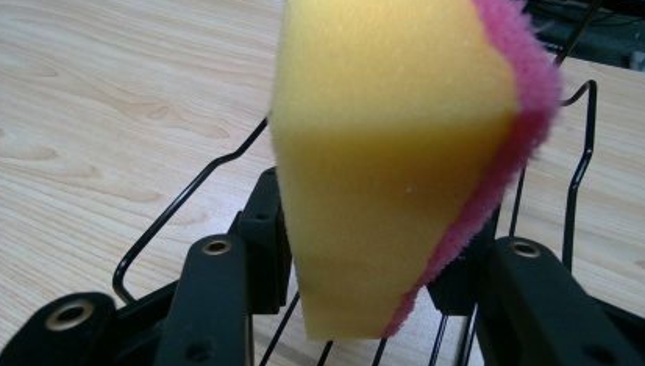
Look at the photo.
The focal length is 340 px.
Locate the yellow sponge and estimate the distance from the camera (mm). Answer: (381, 172), 38 millimetres
